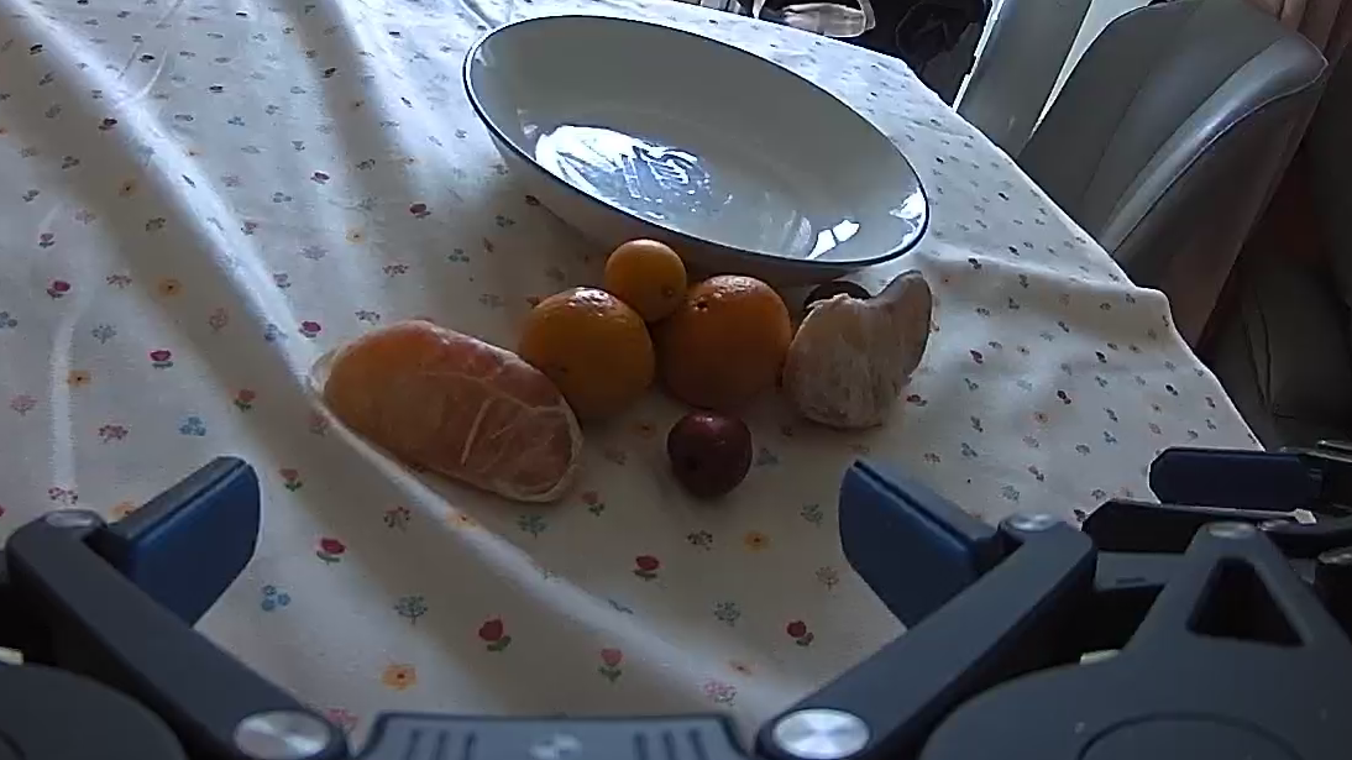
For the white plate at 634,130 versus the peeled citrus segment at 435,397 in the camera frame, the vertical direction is up.
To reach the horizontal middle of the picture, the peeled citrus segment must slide right.
